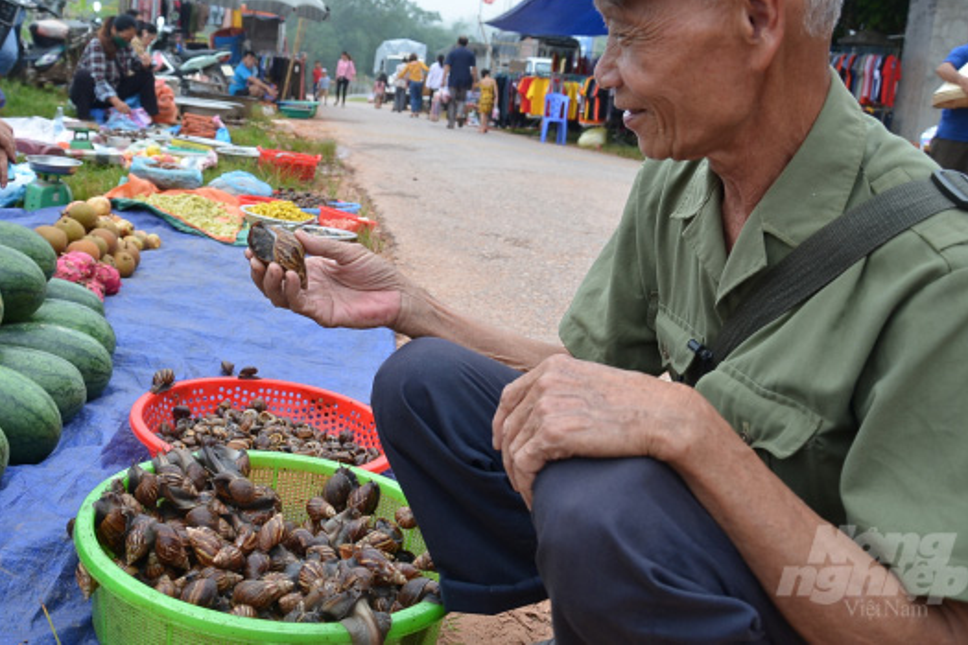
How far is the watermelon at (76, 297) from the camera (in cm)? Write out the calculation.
Endpoints: (47, 285), (103, 304)
Actual size: about 24.6 cm
Apparent size = sqrt((103 - 47)^2 + (304 - 285)^2) = 59 px
Focal length: about 920 px
Distance = focal length * actual size / apparent size = 920 * 24.6 / 59 = 383.6 cm
